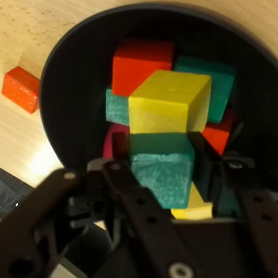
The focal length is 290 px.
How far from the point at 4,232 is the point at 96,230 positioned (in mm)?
1184

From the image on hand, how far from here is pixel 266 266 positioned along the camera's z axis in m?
0.072

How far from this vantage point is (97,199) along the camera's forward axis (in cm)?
11.6

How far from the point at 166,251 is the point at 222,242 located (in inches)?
0.94

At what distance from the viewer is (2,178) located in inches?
86.05

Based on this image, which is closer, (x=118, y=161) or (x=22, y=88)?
(x=118, y=161)

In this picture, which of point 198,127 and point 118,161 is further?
point 198,127

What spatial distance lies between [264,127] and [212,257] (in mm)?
147

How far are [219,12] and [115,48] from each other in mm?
74

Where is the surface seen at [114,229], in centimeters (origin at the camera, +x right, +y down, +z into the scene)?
(-0.9, 3.3, 10.5)

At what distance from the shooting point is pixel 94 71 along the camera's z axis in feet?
0.744

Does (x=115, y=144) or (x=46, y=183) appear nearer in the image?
(x=46, y=183)

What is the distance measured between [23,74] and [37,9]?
0.065 meters

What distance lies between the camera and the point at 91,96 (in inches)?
9.53

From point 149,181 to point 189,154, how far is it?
0.080ft

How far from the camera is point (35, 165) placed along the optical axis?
0.366 metres

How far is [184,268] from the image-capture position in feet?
0.223

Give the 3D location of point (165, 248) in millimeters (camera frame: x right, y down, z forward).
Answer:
(6, 27, 73)

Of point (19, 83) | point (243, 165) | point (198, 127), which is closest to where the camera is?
point (243, 165)

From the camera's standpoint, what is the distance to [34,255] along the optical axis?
78mm

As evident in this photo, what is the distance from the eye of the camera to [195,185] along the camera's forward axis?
6.45 inches

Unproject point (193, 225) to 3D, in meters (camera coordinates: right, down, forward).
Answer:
(0.017, 0.027, 0.095)

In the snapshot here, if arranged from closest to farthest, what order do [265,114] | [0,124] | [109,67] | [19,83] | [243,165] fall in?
1. [243,165]
2. [265,114]
3. [109,67]
4. [19,83]
5. [0,124]
